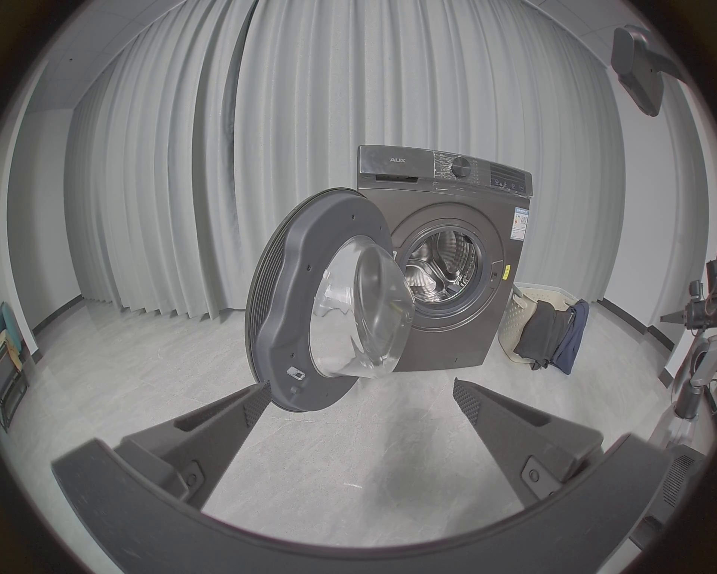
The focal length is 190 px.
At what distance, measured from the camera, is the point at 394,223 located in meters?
0.55

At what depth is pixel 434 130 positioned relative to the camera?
2.665 ft

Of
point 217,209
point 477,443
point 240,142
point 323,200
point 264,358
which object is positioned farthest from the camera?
point 217,209

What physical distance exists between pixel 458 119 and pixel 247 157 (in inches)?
45.04

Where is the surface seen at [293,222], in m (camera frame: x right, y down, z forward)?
(-0.084, -0.082, 0.237)

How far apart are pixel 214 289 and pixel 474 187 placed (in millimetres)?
1421

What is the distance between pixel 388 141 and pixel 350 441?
4.184ft

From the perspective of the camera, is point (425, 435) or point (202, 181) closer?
point (425, 435)

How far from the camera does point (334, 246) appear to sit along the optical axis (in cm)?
29.0

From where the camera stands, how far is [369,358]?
28.7 cm

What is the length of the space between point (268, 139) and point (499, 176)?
105.2 centimetres

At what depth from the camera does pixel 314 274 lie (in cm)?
26.2

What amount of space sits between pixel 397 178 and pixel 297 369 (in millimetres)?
526

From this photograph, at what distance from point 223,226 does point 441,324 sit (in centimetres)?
121.0

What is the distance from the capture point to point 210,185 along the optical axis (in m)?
0.83

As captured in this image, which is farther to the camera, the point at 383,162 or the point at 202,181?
the point at 202,181

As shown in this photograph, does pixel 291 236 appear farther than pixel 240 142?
No

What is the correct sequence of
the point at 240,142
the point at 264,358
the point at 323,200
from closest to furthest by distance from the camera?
the point at 264,358 → the point at 323,200 → the point at 240,142

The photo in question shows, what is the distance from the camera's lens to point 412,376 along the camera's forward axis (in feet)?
2.57

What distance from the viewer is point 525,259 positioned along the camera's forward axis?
1066 millimetres

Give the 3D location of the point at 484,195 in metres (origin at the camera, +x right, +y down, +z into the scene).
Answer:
(0.387, -0.280, 0.499)

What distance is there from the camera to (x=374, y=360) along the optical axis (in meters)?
0.30

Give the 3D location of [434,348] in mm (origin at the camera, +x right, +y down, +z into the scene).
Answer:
(305, 252, 731)
